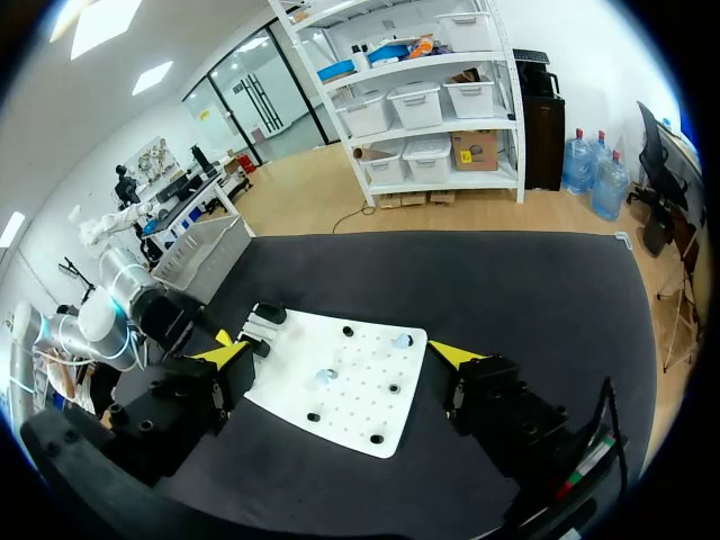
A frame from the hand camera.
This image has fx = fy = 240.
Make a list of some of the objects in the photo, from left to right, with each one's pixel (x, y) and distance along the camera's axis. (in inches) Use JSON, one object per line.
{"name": "gray plastic crate", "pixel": [197, 264], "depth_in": 26.0}
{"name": "blue tray", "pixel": [342, 66], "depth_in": 43.3}
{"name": "white perforated board", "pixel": [350, 384], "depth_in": 10.0}
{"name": "white storage bin", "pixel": [368, 114], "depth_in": 48.6}
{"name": "white storage bin", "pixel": [392, 170], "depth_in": 60.6}
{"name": "cardboard box", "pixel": [394, 200], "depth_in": 69.0}
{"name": "cardboard box", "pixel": [408, 198], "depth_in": 66.5}
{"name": "white storage bin", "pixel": [416, 104], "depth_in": 41.3}
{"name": "white storage bin", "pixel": [429, 159], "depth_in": 52.2}
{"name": "cardboard box", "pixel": [441, 196], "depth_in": 60.9}
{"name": "white storage bin", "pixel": [469, 99], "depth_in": 37.7}
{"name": "cardboard box", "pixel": [476, 150], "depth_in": 49.7}
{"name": "white metal shelf", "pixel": [500, 120], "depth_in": 37.8}
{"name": "white metal shelf", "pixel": [505, 177], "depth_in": 49.5}

